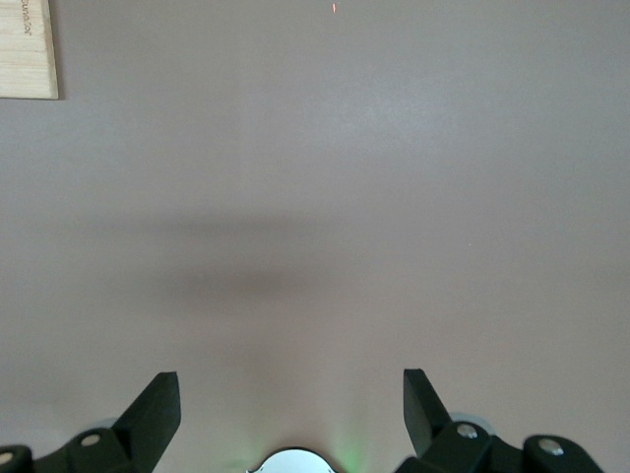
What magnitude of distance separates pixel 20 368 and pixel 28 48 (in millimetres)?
536

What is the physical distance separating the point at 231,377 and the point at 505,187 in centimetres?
55.8

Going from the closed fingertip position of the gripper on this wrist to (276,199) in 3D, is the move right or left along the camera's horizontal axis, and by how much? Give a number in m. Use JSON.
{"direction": "left", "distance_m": 0.055}

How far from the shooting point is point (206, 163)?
0.595 m

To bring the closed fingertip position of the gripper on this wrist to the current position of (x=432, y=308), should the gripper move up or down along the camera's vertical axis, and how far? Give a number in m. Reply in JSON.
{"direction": "down", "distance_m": 0.059}

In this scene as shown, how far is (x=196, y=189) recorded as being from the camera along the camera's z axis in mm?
604

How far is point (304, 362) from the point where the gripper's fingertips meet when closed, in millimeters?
524

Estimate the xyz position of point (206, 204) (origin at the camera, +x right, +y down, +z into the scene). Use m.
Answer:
(-0.178, -0.054, 0.609)

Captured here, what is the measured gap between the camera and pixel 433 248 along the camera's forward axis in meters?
0.616

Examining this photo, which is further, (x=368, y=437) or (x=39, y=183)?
(x=368, y=437)

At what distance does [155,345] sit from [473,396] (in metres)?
0.569

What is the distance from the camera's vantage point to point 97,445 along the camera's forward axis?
0.332 ft

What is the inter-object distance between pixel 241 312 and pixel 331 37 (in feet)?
1.490

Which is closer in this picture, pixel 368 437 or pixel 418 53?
pixel 418 53

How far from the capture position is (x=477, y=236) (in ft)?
2.001

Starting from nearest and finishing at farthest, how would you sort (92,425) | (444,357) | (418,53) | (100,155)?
1. (418,53)
2. (100,155)
3. (444,357)
4. (92,425)

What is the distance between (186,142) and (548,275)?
0.620 meters

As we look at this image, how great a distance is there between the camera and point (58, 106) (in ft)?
1.907

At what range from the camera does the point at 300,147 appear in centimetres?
58.7

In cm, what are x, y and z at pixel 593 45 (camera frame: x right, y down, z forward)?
(39.8, -27.8, 54.6)

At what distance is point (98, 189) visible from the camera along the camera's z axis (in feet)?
1.993

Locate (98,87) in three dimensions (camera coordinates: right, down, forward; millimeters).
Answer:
(-332, -229, 574)

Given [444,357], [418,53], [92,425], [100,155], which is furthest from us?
[92,425]

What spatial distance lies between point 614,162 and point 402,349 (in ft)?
1.458

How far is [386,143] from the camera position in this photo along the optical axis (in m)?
0.583

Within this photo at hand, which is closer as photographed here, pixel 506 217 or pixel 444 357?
pixel 506 217

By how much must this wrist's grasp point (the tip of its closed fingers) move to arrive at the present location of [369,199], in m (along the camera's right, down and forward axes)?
(0.093, -0.120, 0.438)
